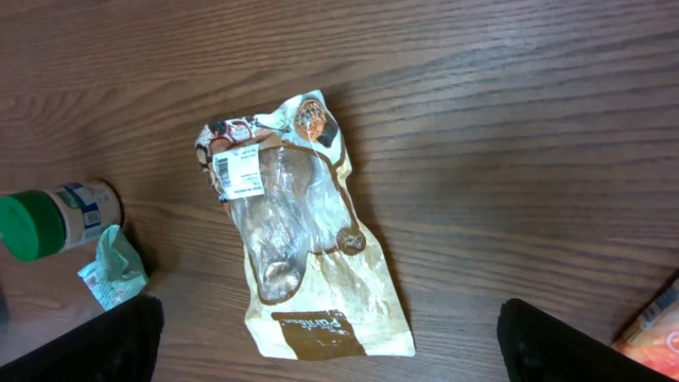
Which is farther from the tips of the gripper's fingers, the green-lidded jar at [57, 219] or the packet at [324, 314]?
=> green-lidded jar
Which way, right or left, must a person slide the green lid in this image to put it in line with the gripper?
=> right
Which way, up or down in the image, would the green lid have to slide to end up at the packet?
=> down
